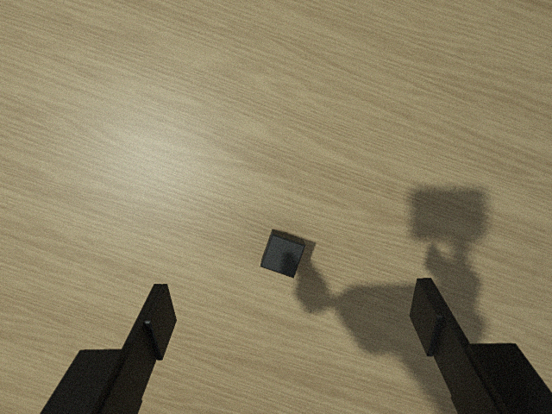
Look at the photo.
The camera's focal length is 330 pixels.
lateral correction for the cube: 0.2 cm left
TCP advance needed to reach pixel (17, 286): 12.0 cm
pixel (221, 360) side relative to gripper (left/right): Left
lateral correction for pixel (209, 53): Left
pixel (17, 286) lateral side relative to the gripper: Left
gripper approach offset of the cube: 11.4 cm
